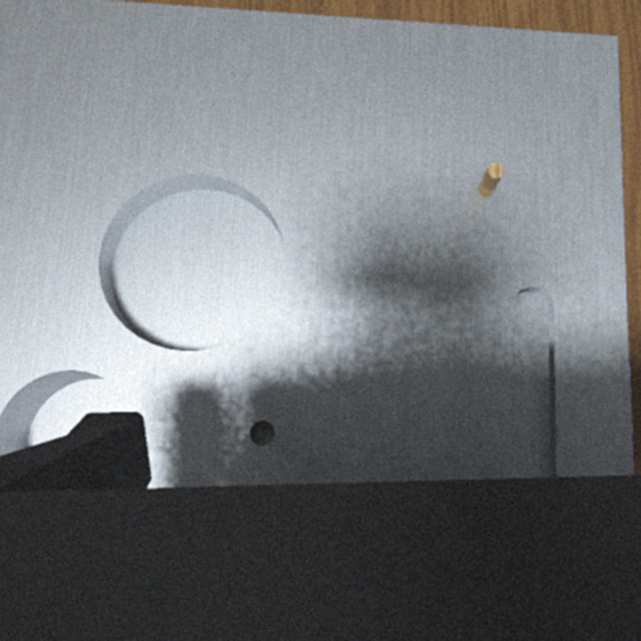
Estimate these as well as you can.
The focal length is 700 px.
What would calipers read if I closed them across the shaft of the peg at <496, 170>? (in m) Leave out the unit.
0.004
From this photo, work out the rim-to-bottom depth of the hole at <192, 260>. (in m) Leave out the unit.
0.010
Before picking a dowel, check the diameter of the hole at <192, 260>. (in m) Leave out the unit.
0.046
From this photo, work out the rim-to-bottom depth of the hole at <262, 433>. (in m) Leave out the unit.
0.012
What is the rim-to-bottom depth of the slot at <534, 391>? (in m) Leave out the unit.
0.005
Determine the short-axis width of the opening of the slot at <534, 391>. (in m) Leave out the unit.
0.011
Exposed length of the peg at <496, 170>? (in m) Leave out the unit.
0.013
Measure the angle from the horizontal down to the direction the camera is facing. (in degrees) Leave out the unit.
79
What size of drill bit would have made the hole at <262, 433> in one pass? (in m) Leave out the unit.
0.006
